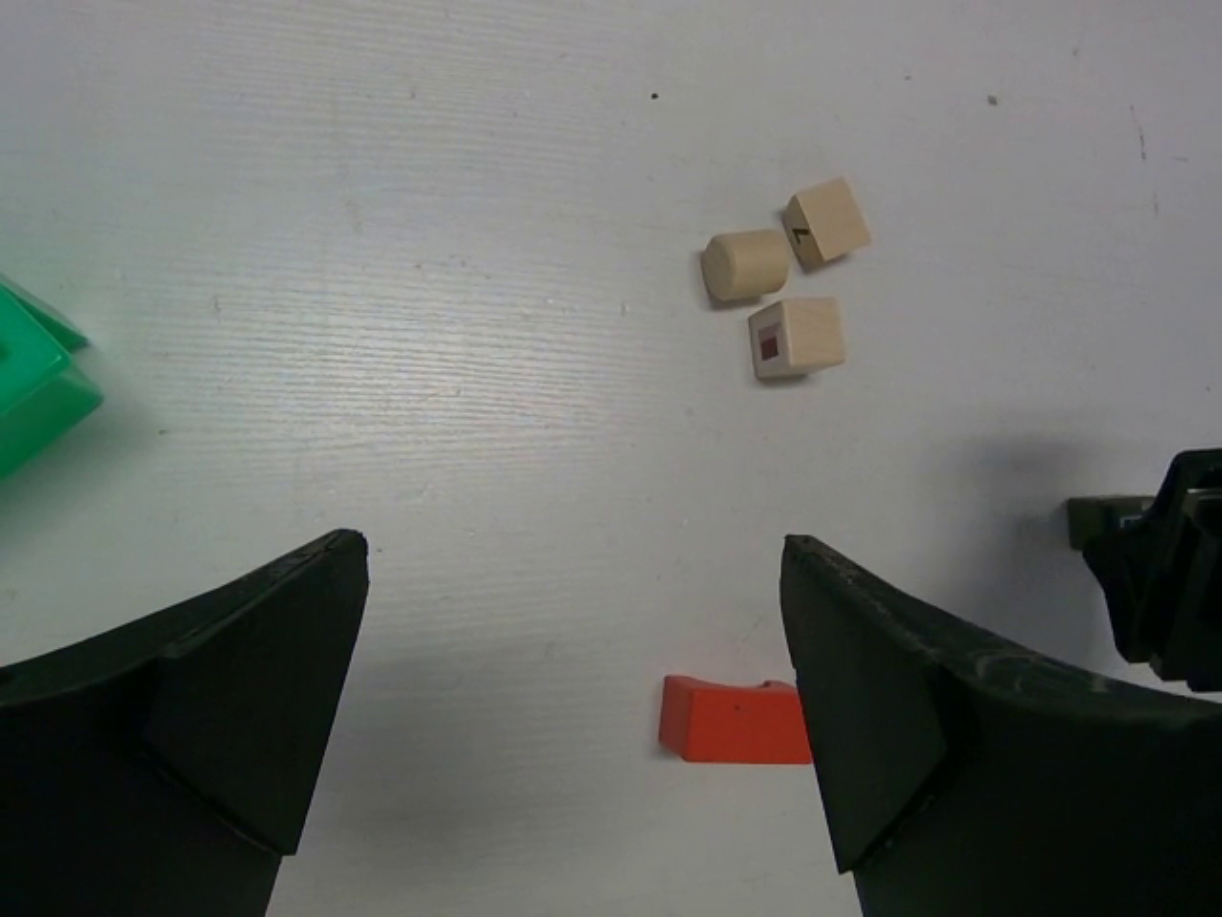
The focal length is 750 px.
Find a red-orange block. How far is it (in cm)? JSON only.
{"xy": [722, 725], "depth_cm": 30.6}
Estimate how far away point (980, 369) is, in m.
0.393
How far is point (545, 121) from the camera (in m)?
0.330
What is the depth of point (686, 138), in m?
0.349
